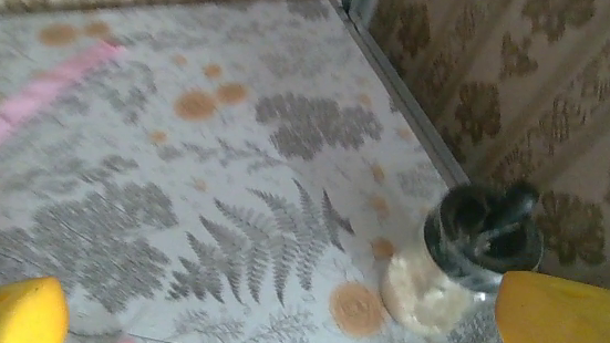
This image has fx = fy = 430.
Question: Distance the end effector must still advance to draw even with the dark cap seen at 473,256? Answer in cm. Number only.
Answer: 11.5

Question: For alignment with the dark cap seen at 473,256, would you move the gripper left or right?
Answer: right

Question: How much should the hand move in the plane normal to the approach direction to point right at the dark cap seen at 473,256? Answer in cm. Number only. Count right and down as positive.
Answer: [10.8, 8.9]

